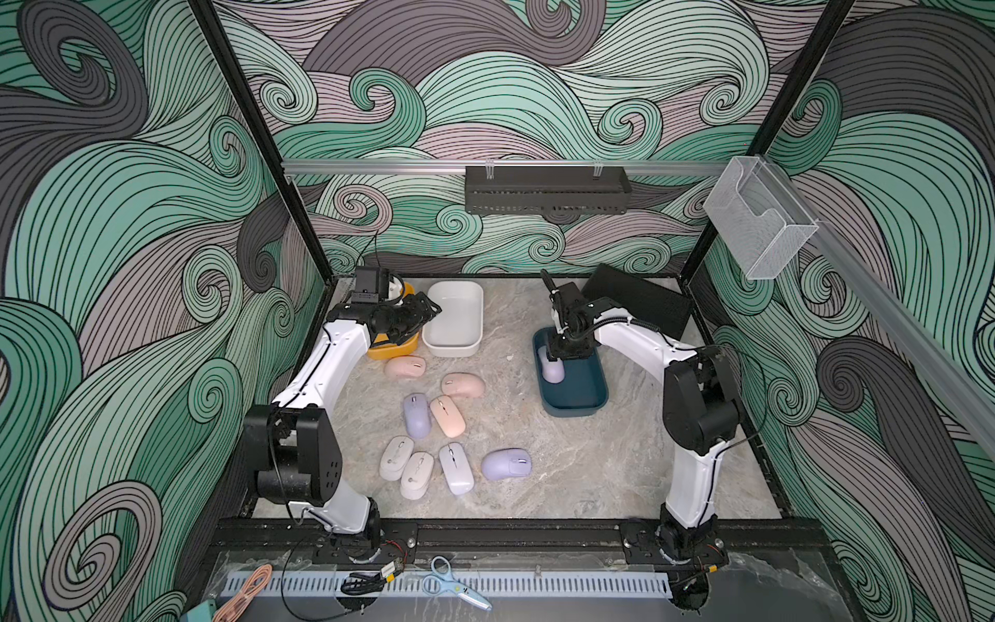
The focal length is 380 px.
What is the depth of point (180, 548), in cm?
68.4
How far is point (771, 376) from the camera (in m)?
0.914
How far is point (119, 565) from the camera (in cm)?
57.3
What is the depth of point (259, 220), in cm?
92.3
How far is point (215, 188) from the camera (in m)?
0.773
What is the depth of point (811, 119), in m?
0.797
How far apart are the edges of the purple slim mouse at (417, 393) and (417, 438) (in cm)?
10.5
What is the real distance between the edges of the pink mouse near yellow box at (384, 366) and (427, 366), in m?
0.115
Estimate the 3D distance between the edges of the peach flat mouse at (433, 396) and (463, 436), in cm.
12.0
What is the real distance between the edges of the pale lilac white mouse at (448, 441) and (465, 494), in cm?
11.6
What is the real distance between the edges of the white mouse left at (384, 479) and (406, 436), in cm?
9.9
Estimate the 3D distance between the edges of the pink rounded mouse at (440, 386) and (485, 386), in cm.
11.6
